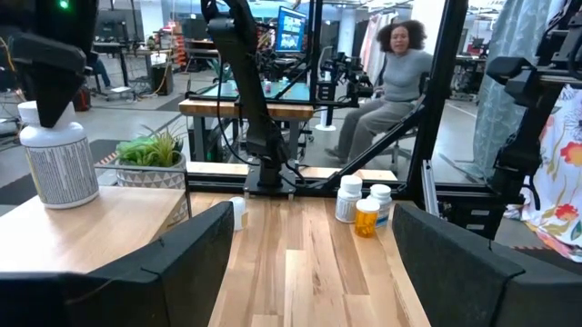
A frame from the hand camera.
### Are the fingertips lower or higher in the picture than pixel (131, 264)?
The fingertips are higher in the picture.

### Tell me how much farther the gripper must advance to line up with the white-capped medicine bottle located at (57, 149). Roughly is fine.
24cm from the fingertips.

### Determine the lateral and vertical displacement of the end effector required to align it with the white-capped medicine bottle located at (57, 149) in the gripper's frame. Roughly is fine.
Shift 29cm left and 5cm down.

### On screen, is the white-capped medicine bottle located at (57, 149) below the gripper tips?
No.

